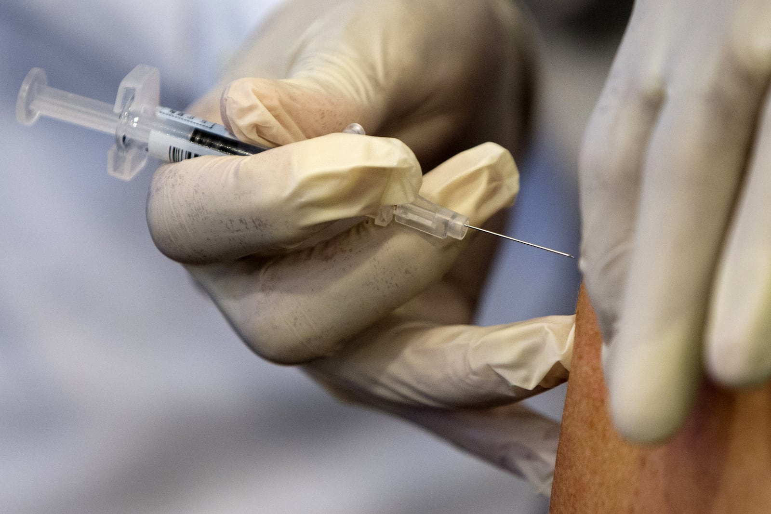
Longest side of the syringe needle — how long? Approx. 22 millimeters.
